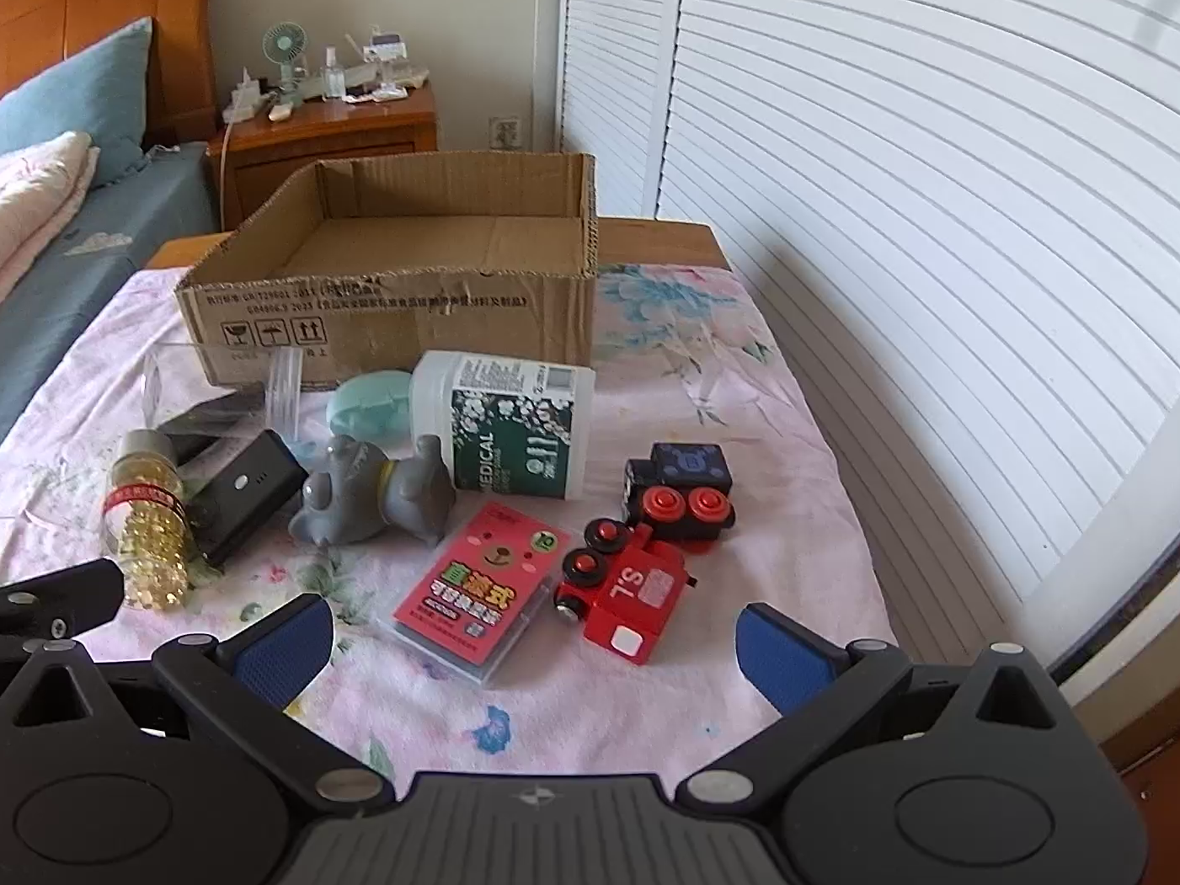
Between the white container at x=513, y=423 and the cardboard box, the one that comes first in depth is the white container.
Edge to edge, the white container at x=513, y=423 spans 0.081 metres.
